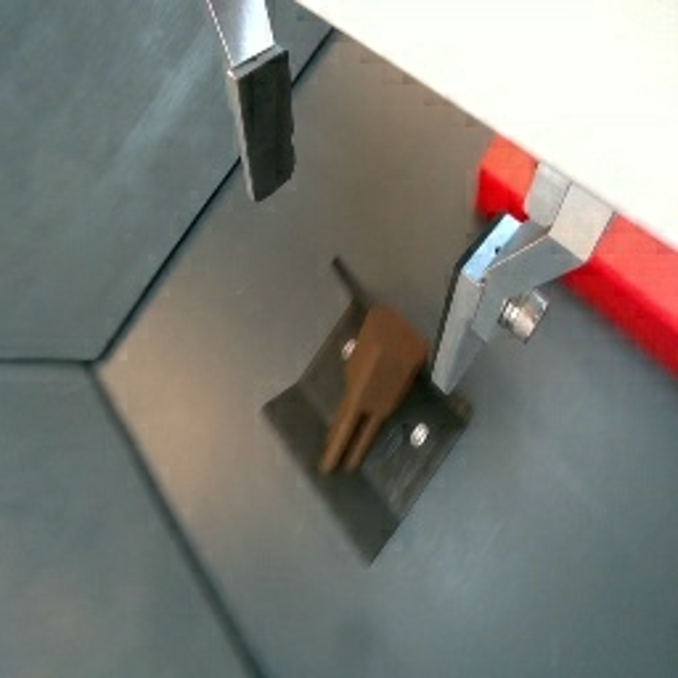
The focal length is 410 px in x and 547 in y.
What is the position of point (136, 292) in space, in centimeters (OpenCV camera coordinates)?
(-19.5, -3.5, 41.2)

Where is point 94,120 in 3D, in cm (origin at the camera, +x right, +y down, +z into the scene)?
(-21.3, -14.8, 36.8)

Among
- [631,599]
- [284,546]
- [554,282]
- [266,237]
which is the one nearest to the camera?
[631,599]

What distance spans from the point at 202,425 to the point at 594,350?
32.6 cm

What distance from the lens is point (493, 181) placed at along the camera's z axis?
0.296 m

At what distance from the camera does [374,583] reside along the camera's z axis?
0.316 metres

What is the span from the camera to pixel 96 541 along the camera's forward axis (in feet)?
1.108

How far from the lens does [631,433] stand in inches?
11.31

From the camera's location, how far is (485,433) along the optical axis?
313mm

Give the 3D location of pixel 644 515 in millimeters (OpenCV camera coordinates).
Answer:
(213, 90, 277)

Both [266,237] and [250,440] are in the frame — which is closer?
[250,440]

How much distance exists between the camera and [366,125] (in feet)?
1.259

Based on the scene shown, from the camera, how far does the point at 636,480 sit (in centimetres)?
28.2

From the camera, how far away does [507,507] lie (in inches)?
11.84

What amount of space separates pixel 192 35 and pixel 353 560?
0.371 meters

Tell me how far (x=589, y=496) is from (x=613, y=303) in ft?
0.337

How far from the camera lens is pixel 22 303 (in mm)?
388

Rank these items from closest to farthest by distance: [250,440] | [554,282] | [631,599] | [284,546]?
[631,599], [554,282], [284,546], [250,440]

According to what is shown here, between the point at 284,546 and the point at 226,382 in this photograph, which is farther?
the point at 226,382

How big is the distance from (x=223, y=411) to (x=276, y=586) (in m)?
0.122

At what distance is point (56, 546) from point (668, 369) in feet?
1.544

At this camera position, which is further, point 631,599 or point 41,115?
point 41,115

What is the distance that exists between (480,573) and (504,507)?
0.131 feet
